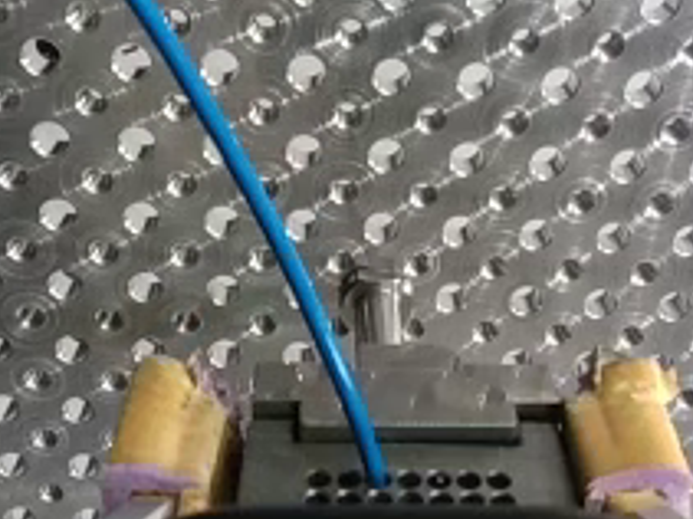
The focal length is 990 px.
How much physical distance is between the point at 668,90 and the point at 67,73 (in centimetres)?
14.5

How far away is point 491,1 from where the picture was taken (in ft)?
0.75

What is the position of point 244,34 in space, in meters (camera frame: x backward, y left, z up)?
(-0.232, 0.024, 0.053)

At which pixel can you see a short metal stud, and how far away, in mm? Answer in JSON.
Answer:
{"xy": [376, 310], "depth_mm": 254}

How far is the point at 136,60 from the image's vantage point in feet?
0.77

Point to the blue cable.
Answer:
(228, 142)

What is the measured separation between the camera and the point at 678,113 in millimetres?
243

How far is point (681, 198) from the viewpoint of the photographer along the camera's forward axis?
25.5cm

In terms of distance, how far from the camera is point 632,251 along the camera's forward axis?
0.860 feet

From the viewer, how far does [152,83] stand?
0.24 metres

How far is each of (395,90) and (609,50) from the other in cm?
5.2

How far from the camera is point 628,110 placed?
0.797ft

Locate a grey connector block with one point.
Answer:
[399,408]

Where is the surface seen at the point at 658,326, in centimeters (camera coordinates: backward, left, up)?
(-27.4, -8.7, -1.9)

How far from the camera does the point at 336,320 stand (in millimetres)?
266

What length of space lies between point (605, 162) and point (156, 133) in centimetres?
11.3

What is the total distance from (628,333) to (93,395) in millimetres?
152
